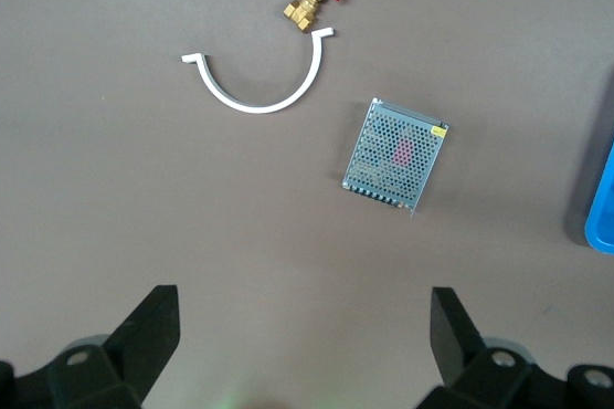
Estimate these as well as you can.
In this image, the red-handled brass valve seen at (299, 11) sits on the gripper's left.
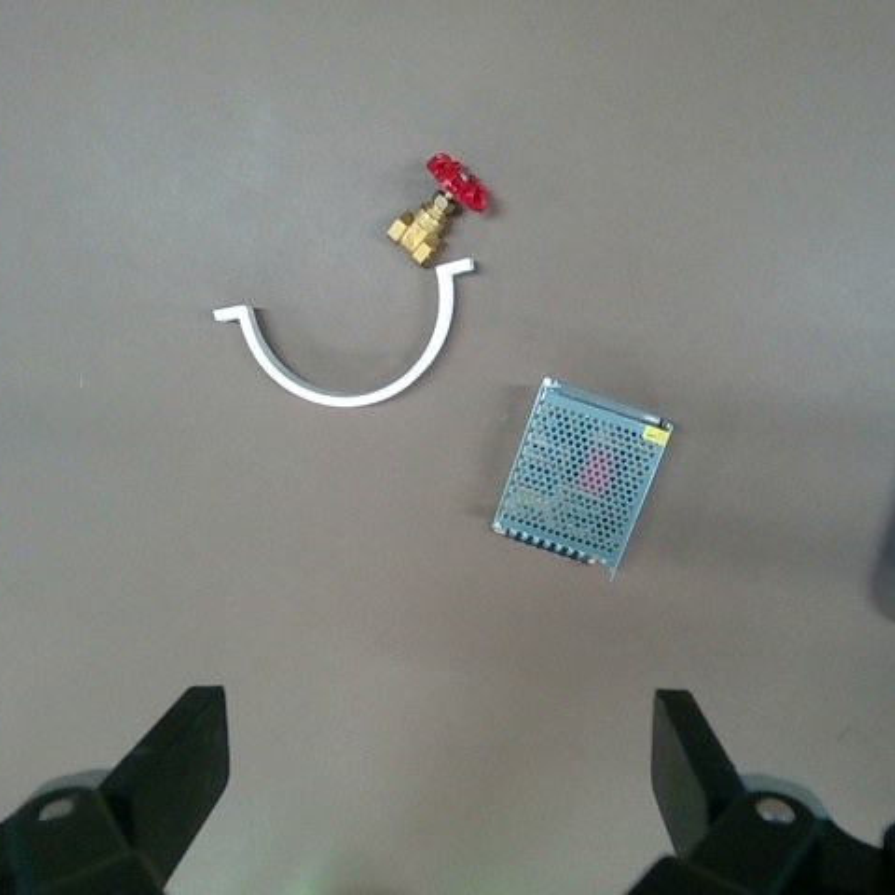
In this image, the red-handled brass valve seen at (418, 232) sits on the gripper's left.
